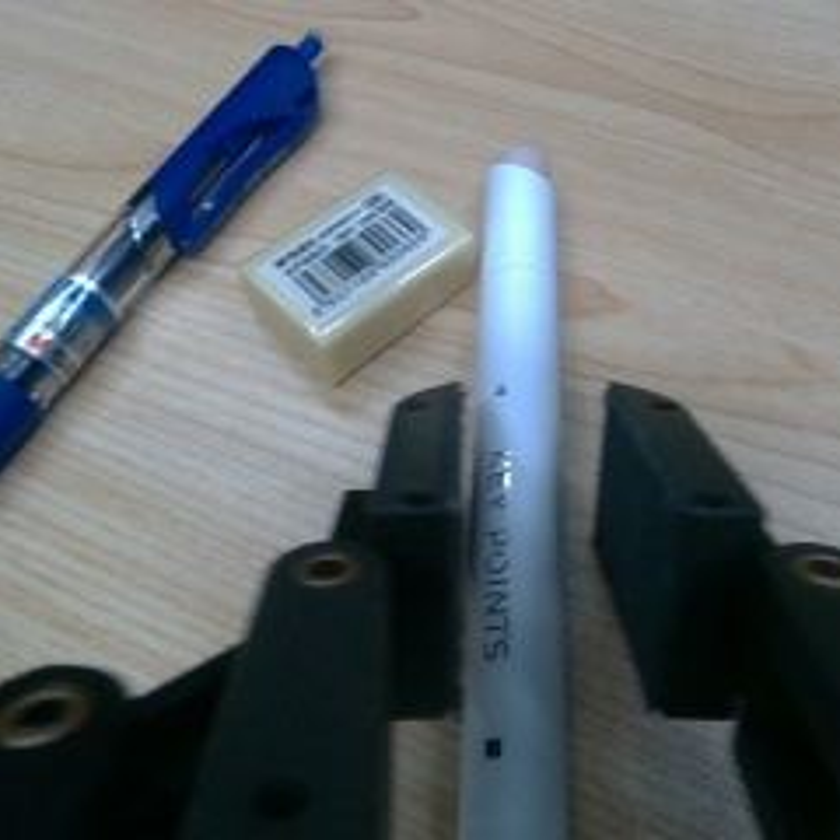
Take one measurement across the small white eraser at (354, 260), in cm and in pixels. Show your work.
Real span ~ 2.3 cm
Edge pixels: (321, 216), (405, 328)
Span in the image = sqrt((405 - 321)**2 + (328 - 216)**2) = 140 px
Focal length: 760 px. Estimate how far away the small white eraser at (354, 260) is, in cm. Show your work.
Depth = focal length * real span / span in the image = 760 * 2.3 / 140 = 12.5 cm
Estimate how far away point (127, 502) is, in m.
0.114
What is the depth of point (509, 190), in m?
0.128
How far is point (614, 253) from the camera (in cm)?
13.7
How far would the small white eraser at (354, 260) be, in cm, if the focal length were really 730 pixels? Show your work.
Depth = focal length * real span / span in the image = 730 * 2.3 / 140 = 12.0 cm
